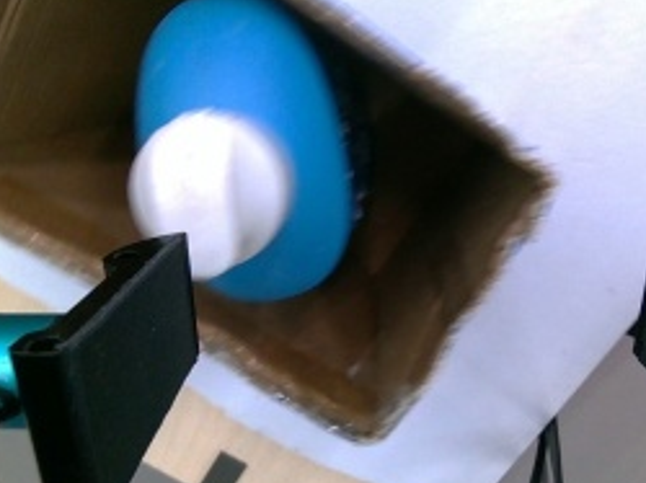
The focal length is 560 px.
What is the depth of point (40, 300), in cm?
34.9
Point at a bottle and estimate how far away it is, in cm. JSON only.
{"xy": [251, 96], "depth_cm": 13.0}
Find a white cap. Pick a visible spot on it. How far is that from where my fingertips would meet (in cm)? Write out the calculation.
Where the fingertips would meet: pixel (415, 287), depth ≈ 11.4 cm
White cap: pixel (208, 195), depth ≈ 10.8 cm
Ahead = object depth − fingertip depth = 10.8 − 11.4 = -0.6 cm
Right of the fingertips ≈ -4.0 cm
Down from the fingertips ≈ -1.8 cm
Distance = √(ahead² + right² + down²) = √((-0.6)² + (-4.0)² + (-1.8)²) = 4.4 cm
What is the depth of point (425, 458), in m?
0.357
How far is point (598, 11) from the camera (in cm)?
28.2
